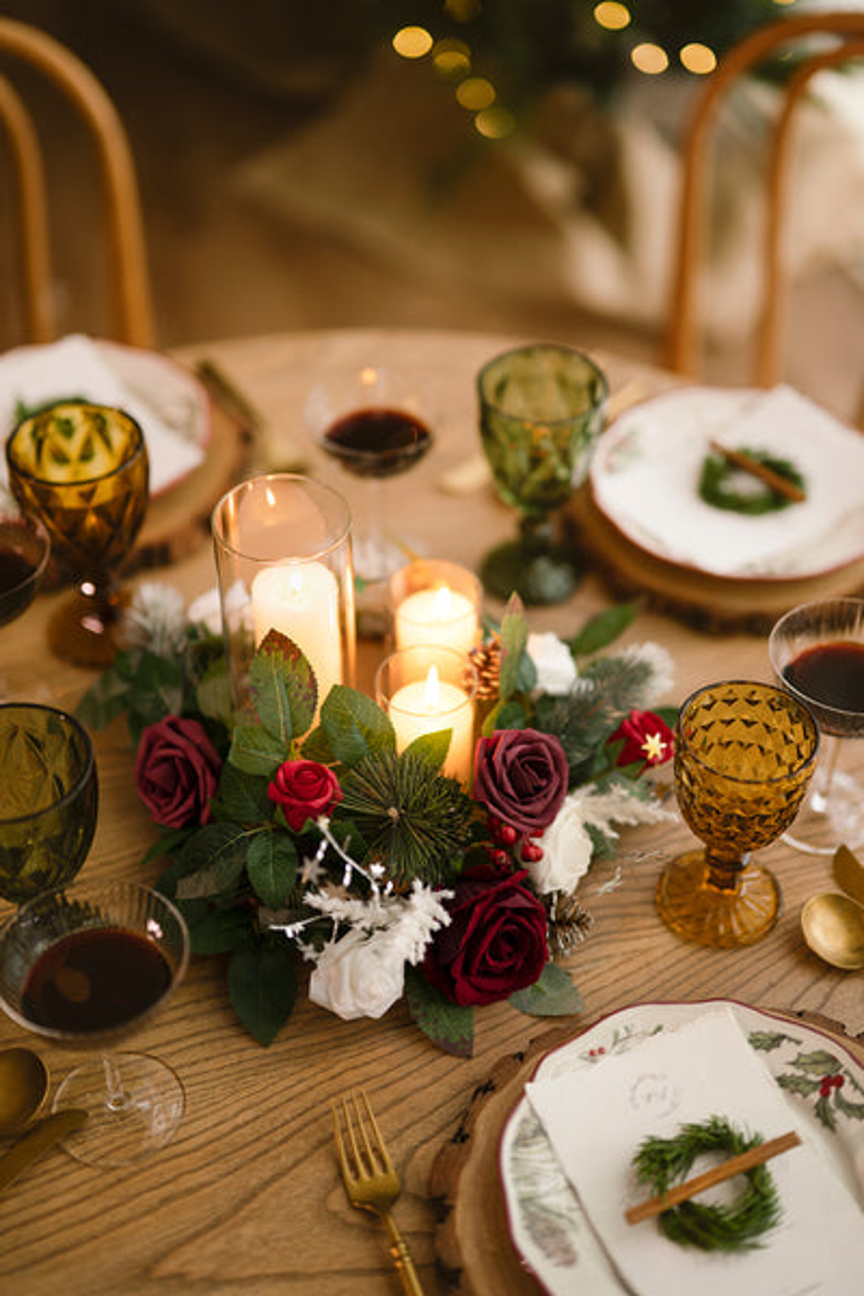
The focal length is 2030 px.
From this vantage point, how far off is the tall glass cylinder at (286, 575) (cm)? ~112.0 cm
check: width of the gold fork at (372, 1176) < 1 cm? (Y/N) N
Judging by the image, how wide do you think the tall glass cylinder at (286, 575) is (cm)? ~7.7 cm
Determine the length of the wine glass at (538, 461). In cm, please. ~17.3 cm
